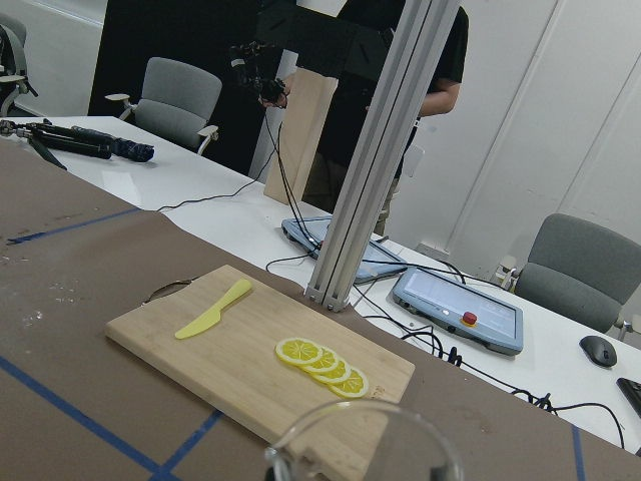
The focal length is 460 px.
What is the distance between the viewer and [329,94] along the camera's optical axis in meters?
1.35

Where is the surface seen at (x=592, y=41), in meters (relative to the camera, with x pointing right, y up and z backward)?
(1.226, 0.894, -2.087)

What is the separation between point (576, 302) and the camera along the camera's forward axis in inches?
75.45

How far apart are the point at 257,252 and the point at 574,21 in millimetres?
1933

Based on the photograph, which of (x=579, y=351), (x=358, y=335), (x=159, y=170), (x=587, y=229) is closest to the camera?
(x=358, y=335)

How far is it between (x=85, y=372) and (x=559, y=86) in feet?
7.71

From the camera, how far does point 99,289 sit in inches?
24.21

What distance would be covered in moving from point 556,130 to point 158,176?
6.176 feet

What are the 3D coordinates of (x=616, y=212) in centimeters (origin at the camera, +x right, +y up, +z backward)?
(143.7, 12.7, -225.3)

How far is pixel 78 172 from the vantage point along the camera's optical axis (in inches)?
46.07

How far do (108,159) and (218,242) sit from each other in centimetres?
49.7

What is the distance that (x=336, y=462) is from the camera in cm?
44.6

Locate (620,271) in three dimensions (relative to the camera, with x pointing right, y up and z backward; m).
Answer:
(1.235, -0.133, -1.910)

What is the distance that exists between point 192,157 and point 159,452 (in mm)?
1274

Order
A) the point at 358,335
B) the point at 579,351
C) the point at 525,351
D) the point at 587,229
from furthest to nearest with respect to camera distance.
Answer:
1. the point at 587,229
2. the point at 579,351
3. the point at 525,351
4. the point at 358,335

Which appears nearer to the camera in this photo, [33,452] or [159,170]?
[33,452]

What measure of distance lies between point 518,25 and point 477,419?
2.13 metres

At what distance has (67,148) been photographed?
1261 millimetres

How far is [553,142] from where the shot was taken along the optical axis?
89.17 inches

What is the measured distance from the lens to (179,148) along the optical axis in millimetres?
1620

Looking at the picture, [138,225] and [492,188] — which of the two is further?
[492,188]

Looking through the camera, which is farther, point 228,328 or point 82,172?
point 82,172

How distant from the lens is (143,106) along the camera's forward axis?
104.45 inches
